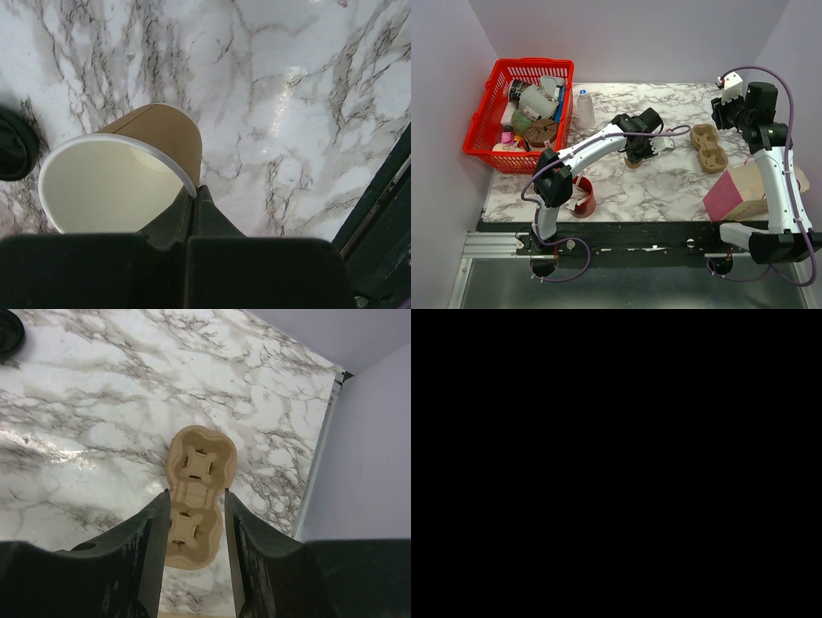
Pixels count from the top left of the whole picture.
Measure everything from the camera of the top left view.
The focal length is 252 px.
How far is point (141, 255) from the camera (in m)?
0.039
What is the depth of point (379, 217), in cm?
30.5
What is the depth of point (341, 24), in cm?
20.6
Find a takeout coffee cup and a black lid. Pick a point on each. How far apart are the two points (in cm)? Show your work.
Takeout coffee cup: at (163, 135), depth ~ 13.7 cm
Black lid: at (12, 144), depth ~ 27.6 cm
Offset across the image ~ 19.3 cm
Depth offset = 27.6 - 13.7 = 13.9 cm
Straight-line distance = sqrt(offset across the image**2 + depth offset**2) = sqrt(19.3**2 + 13.9**2) = 23.8 cm
